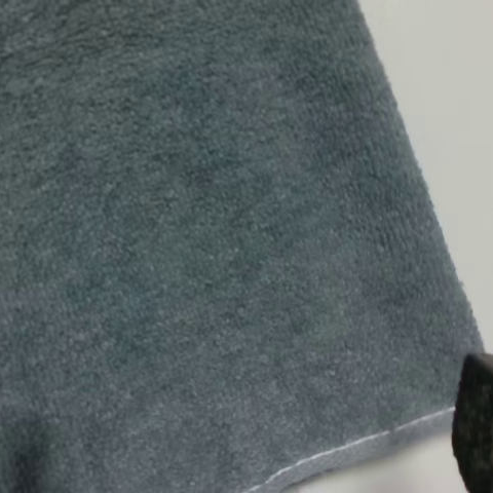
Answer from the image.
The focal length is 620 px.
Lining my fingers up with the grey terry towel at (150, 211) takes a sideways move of 0.013 m to the left.
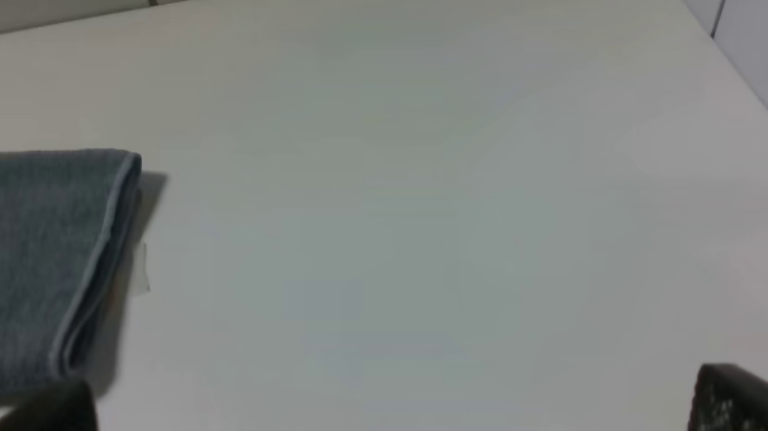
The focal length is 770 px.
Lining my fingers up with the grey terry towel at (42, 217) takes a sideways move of 0.194 m to the left.
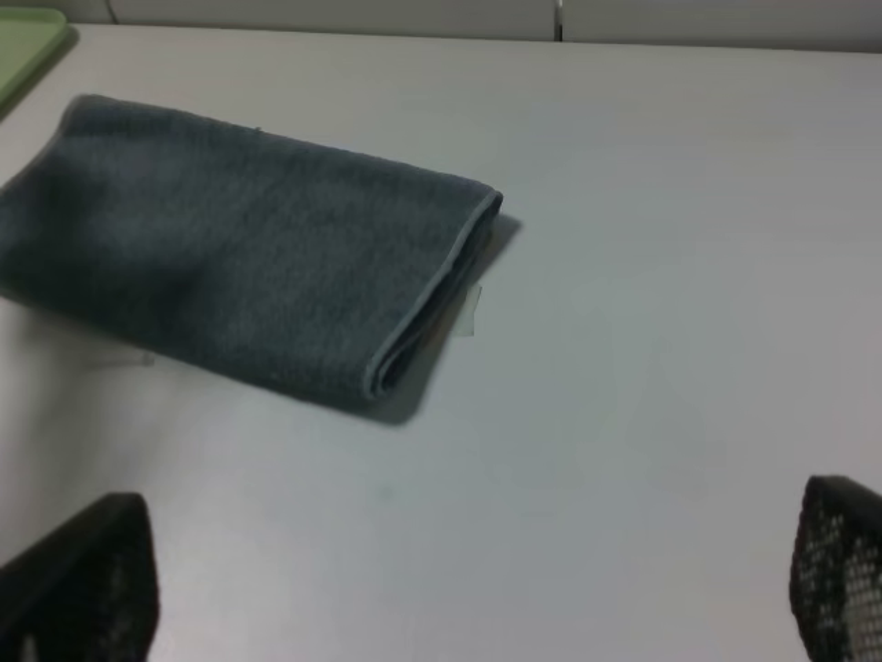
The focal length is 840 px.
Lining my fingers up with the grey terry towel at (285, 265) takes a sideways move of 0.087 m to the left.
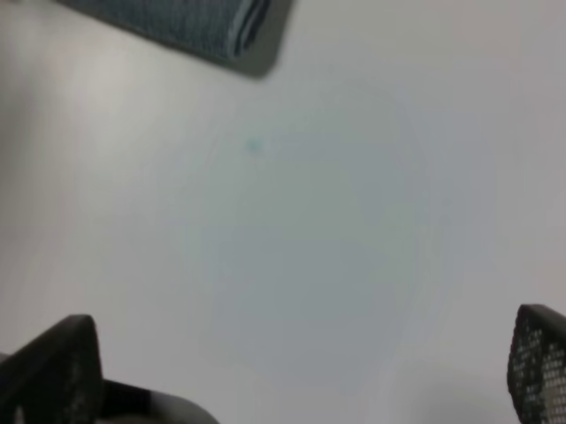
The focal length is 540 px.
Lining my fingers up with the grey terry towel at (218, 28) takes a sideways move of 0.033 m to the left.
